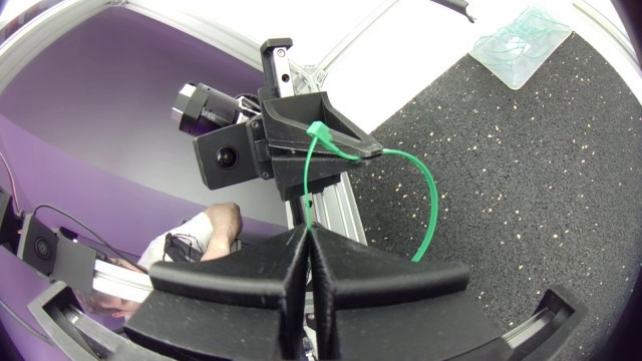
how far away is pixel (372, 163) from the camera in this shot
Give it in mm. About 438 millimeters.
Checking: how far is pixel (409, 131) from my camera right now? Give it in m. It's 0.391 meters away.
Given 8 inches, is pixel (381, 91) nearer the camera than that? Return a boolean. False
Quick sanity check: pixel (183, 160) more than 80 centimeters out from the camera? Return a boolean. True
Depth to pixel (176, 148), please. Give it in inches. It's 58.5 inches away.
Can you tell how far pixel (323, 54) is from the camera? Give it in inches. Estimated at 27.7 inches.
